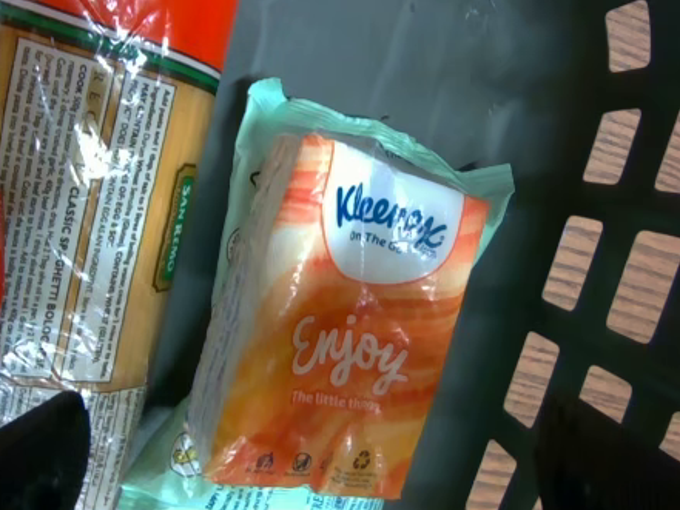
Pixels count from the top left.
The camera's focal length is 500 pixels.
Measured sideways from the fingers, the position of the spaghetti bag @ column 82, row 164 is 4.8 cm to the left.
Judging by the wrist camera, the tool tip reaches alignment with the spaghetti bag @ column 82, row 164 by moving up.
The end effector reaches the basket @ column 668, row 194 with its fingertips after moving 9.1 cm to the right, 2.9 cm up and 4.3 cm forward.
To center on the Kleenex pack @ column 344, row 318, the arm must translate right.
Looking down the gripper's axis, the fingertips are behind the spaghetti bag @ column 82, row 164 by 3.8 cm.
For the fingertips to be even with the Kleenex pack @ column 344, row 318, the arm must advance 2.0 cm.
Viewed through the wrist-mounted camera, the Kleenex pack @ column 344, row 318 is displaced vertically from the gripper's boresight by 0.9 cm up.
